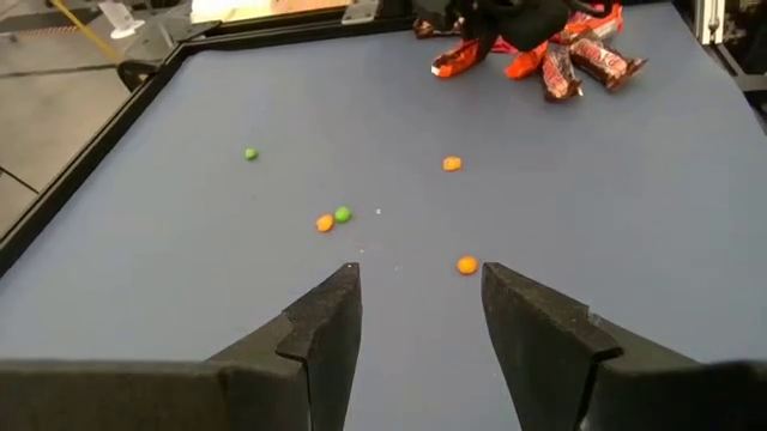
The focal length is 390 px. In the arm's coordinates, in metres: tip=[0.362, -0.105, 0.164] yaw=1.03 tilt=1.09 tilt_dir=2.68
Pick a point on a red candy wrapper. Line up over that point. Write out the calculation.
Red candy wrapper: at (597, 59)
Going straight down, the gripper lands: below the image
Gap right in the image ≈ 0.198 m
Gap up in the image ≈ 0.344 m
Image right, in the arm's axes = (cos(yaw), sin(yaw)) = (cos(1.03), sin(1.03)) = (0.515, 0.857)
Image up, in the arm's axes = (-sin(yaw), cos(yaw)) = (-0.857, 0.515)
Move = gap right * image right + gap up * image up = 0.198 * (0.515, 0.857) + 0.344 * (-0.857, 0.515) = (-0.193, 0.347) m
New position = tip + move = (0.362, -0.105) + (-0.193, 0.347) = (0.169, 0.242) m
Distance to move = sqrt((-0.193)^2 + 0.347^2) = 0.397 m
Lined up to begin with (within 0.02 m)? 0.397 >= 0.02, so no
